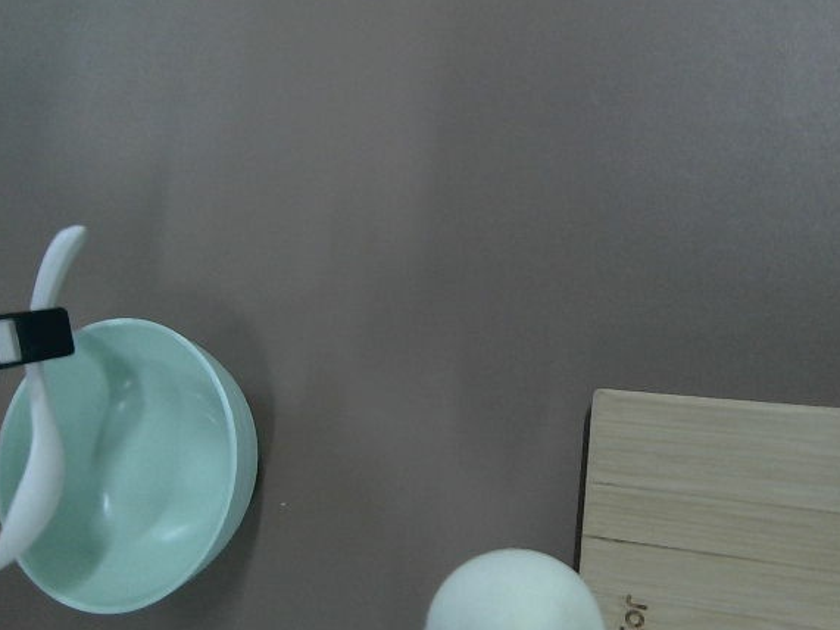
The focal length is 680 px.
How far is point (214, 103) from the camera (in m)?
0.40
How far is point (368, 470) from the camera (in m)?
0.34
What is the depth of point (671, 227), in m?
0.32
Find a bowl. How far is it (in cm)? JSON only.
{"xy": [153, 417], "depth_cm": 36.0}
